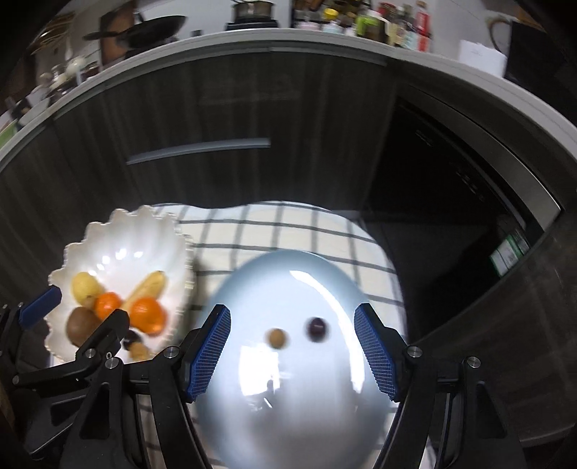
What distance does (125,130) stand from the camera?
0.570m

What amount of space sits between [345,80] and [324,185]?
0.441 metres

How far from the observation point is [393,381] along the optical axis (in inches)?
2.46

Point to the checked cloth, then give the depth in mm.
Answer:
(289, 231), 370 mm

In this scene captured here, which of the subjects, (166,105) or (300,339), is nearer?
(300,339)

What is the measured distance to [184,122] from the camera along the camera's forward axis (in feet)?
1.996

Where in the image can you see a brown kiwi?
(79,325)

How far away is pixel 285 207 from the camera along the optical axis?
16.02 inches

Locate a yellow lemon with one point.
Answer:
[85, 287]

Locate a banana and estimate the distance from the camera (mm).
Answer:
(150,285), 260 mm

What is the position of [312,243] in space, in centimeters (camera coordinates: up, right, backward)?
(0.8, 3.3, -35.5)

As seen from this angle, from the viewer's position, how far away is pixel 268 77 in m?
0.527

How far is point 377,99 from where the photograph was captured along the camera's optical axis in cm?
58.6

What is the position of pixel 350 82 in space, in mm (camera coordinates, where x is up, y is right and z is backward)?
(525, 186, -546)

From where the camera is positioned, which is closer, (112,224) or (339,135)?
(112,224)

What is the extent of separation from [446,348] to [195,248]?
58.6 centimetres

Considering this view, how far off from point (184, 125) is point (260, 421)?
2.696ft

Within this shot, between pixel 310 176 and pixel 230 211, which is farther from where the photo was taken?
pixel 310 176

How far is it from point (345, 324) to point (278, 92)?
668 millimetres

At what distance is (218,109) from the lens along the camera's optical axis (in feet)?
1.959

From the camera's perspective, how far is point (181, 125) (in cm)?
61.5
